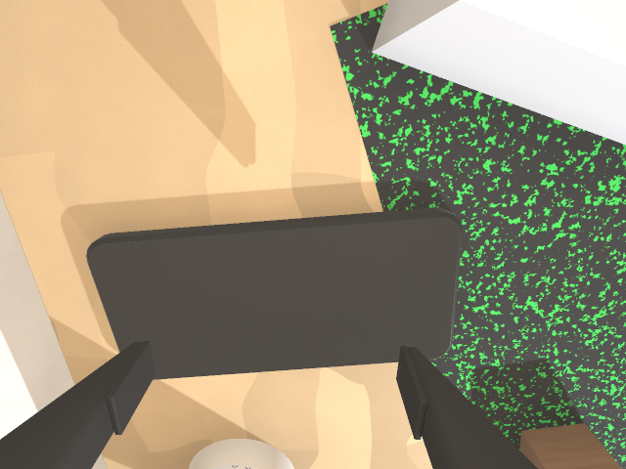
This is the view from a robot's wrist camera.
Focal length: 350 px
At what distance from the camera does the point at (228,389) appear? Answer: 7.1 inches.
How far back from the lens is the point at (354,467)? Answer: 8.0 inches.
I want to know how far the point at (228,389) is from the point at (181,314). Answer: 2.1 inches.
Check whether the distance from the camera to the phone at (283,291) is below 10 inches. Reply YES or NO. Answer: YES.
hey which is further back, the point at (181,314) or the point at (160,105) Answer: The point at (181,314).
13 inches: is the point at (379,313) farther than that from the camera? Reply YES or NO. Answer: NO.
